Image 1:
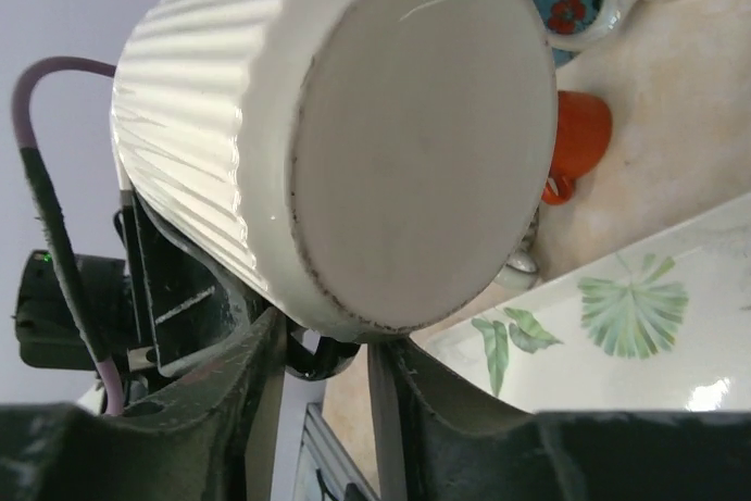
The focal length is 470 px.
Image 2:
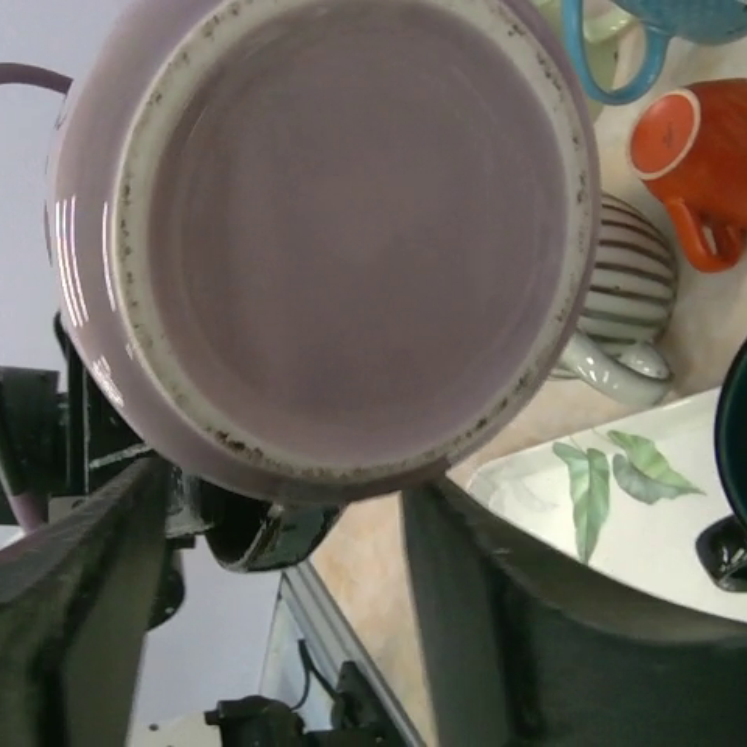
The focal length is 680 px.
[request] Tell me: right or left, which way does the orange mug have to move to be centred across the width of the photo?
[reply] left
